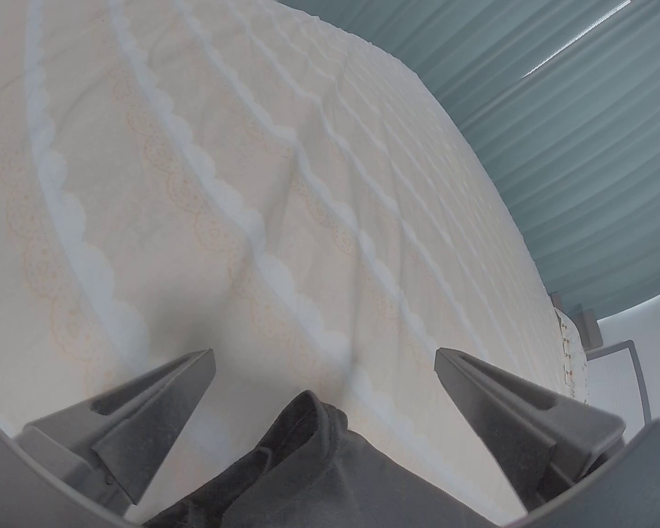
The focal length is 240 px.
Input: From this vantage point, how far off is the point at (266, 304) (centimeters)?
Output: 12.4 centimetres
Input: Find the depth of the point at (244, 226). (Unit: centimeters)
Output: 12.8 centimetres
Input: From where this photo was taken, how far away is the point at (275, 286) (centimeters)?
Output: 13.0 centimetres
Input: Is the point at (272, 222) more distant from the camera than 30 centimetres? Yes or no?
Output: no
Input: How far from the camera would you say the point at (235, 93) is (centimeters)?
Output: 15.9 centimetres
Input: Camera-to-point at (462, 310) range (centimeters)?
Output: 26.6 centimetres
